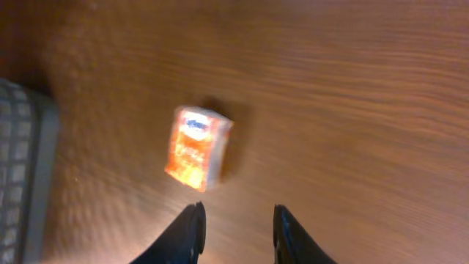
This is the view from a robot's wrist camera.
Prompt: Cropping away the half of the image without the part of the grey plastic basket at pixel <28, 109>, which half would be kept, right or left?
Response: Left

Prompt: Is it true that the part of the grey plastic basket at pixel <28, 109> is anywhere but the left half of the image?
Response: No

